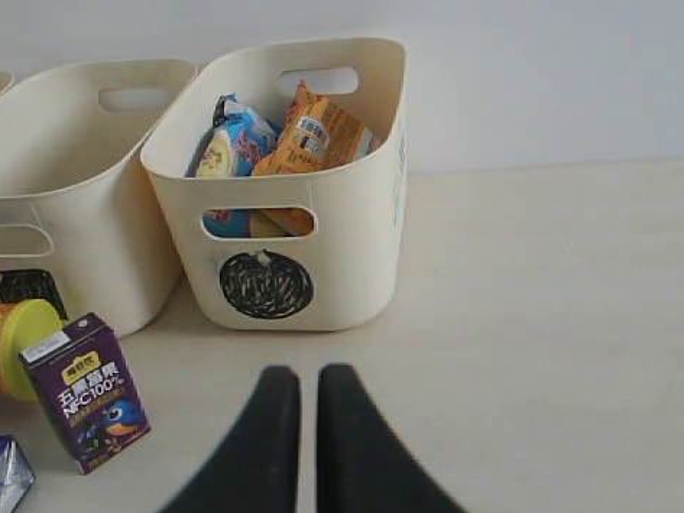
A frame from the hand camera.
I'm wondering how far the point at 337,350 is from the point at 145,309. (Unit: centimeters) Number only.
15.5
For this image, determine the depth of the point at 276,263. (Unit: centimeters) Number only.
48.8
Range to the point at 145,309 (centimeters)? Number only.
55.0
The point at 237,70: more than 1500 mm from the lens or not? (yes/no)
no
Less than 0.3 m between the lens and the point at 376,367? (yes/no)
no
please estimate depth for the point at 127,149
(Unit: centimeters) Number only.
69.9
